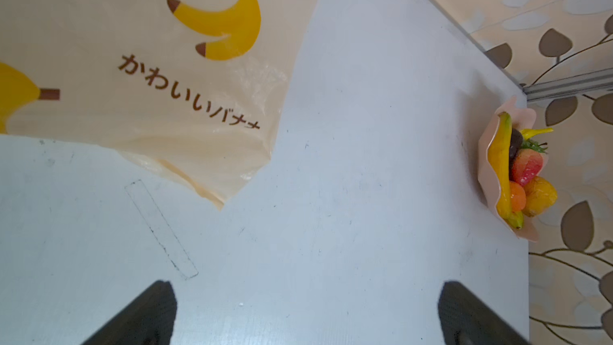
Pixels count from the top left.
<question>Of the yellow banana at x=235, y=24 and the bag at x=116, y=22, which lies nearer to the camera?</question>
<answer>the bag</answer>
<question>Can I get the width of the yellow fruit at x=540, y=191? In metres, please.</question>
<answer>0.070 metres</answer>
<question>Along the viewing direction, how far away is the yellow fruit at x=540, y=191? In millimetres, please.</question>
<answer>506 millimetres</answer>
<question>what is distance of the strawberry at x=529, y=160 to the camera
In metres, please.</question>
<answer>0.505 metres</answer>
